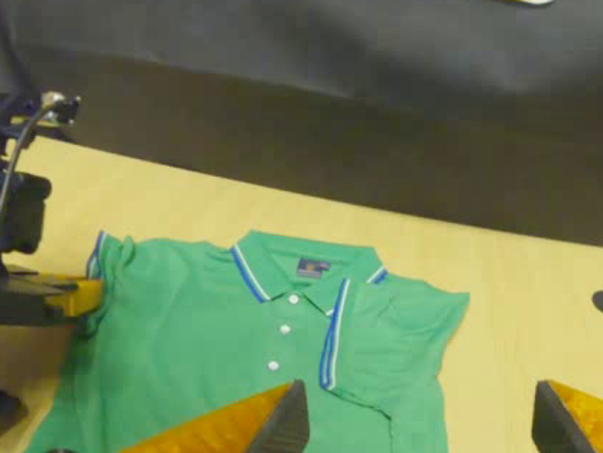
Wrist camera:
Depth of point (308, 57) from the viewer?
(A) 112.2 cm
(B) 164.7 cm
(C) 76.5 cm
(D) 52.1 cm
D

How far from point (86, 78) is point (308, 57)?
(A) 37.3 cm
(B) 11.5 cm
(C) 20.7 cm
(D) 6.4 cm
A

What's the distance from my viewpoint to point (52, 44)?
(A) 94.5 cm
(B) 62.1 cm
B

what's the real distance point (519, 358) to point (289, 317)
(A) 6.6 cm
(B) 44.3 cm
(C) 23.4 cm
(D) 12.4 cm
C

